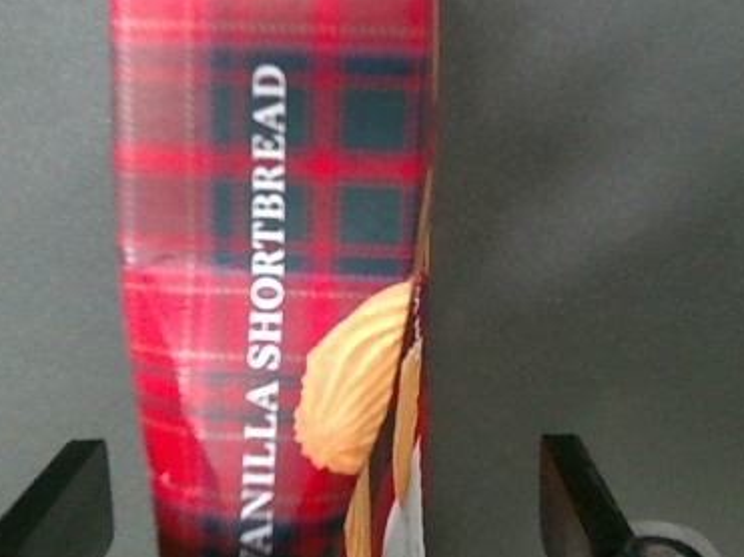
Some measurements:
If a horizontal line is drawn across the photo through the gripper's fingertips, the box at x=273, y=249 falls above it.
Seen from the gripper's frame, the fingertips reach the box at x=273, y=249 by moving 0.001m left, 0.057m up and 0.060m back.
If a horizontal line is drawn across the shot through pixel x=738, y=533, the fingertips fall above it.
